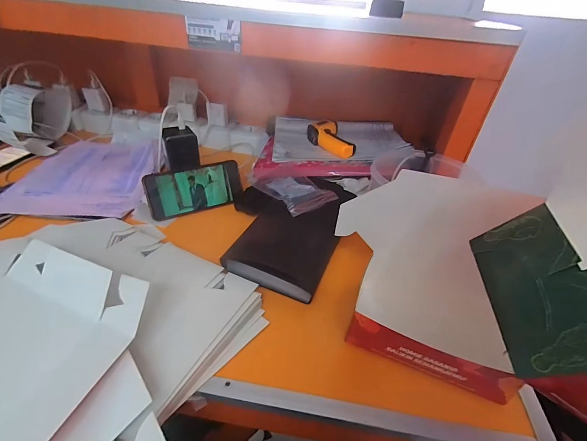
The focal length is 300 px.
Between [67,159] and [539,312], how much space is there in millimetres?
778

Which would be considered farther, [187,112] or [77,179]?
[187,112]

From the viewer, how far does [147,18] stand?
27.35 inches

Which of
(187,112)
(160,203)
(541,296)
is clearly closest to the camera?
(541,296)

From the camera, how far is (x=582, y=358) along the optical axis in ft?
0.540

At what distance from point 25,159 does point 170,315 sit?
1.898 ft

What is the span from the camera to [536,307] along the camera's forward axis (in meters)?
0.193

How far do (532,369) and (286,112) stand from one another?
2.709 ft

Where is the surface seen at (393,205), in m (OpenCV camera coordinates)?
(0.120, -0.018, 0.366)

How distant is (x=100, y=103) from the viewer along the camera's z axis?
790 mm

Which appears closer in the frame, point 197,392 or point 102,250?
point 197,392

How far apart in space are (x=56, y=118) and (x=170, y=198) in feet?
1.699

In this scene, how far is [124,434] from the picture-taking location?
0.857 feet

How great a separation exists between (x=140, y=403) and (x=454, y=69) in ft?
2.357

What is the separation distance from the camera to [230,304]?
1.250ft

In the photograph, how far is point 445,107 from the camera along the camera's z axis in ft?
2.066

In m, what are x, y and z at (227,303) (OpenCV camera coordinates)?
(-0.083, 0.104, 0.383)

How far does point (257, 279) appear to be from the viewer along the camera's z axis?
41.9 centimetres

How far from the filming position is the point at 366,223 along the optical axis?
393mm

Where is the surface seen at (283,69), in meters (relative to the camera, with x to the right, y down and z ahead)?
(-0.027, -0.407, 0.823)

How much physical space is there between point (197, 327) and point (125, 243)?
0.654ft

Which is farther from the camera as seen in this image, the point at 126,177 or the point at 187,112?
the point at 187,112

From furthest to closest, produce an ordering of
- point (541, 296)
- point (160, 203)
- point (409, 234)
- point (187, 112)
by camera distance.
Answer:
point (187, 112) > point (160, 203) > point (409, 234) > point (541, 296)
